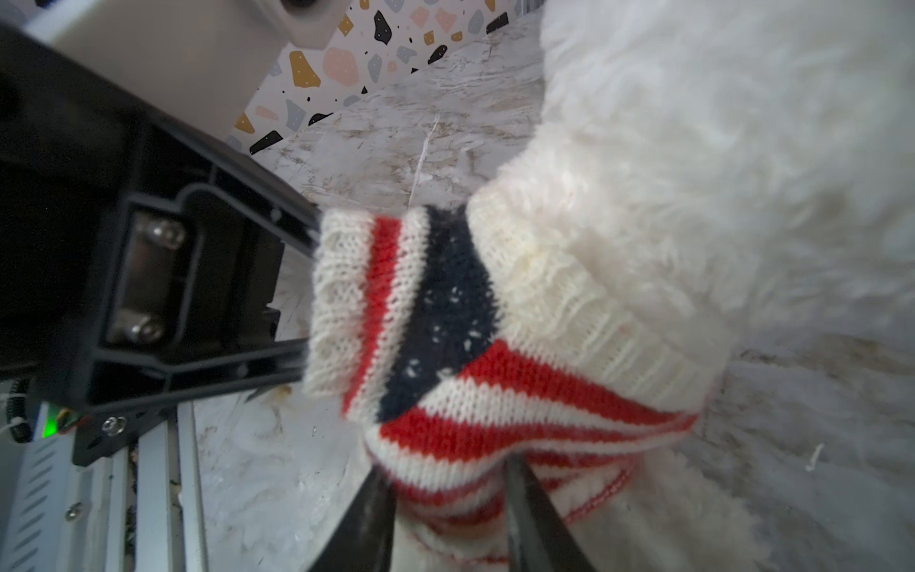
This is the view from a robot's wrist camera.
Q: How far are the gripper fingertips from the sweater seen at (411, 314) in centimeters? A rough figure will do.
A: 5 cm
